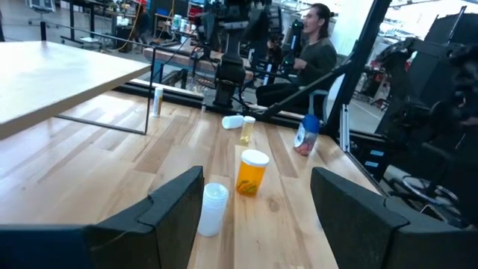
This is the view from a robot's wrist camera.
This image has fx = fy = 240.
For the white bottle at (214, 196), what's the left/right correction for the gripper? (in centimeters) left: 4.1 centimeters
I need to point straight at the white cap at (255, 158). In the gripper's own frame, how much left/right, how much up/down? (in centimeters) right: 1.2 centimeters, down: 10.9 centimeters
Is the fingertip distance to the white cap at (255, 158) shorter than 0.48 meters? yes
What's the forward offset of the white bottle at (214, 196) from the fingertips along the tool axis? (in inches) 5.9 inches
